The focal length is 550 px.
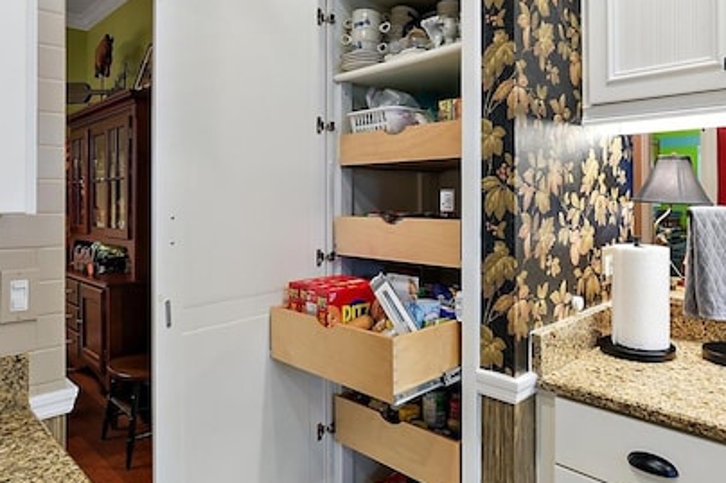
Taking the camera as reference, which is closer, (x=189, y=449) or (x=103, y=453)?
(x=189, y=449)

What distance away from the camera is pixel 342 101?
1884 mm

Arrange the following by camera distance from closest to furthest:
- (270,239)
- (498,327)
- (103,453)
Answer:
(498,327) < (270,239) < (103,453)

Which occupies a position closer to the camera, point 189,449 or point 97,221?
point 189,449

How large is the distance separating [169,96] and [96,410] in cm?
294

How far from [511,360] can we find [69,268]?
3.66 m

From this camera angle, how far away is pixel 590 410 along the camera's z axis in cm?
133

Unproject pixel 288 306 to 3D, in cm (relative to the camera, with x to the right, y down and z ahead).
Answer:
(-23, 20, 175)

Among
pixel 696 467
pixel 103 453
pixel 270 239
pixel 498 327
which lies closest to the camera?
pixel 696 467

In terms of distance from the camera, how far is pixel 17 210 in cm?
91

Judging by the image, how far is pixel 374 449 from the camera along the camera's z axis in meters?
1.79

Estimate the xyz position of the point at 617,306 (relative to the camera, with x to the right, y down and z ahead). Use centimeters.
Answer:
(73, 18, 155)

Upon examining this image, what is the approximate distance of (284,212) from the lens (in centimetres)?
174

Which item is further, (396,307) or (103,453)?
(103,453)

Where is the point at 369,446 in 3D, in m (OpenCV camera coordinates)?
(0.02, 0.65, 1.81)

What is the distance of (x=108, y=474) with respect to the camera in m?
2.86

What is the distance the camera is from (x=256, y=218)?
1656 millimetres

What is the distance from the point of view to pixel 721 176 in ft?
5.69

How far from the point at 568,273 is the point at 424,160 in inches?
21.4

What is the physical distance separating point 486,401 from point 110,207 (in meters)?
2.99

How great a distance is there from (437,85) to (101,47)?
327 centimetres

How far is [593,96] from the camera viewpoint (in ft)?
5.17

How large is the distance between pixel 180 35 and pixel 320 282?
0.82m
